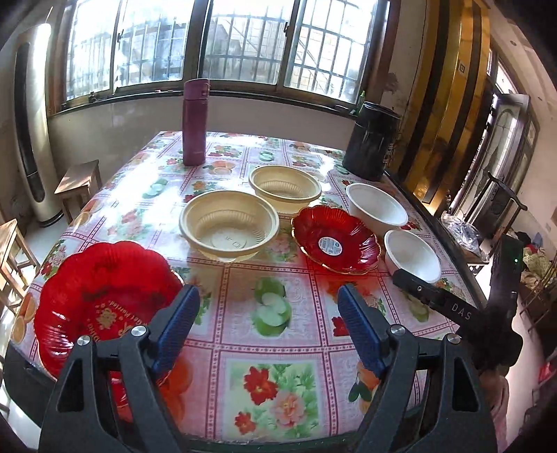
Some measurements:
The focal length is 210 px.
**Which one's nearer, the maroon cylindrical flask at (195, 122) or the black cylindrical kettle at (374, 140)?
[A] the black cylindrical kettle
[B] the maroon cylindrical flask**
[B]

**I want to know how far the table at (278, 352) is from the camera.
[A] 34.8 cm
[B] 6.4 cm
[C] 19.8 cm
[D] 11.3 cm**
[C]

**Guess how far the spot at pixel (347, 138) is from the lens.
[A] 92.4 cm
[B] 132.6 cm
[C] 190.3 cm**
[B]

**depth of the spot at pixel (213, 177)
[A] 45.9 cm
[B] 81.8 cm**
[A]

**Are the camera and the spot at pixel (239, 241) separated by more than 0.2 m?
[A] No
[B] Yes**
[B]

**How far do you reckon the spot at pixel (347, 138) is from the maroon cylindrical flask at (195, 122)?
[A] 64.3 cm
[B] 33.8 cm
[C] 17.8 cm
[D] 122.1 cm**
[D]

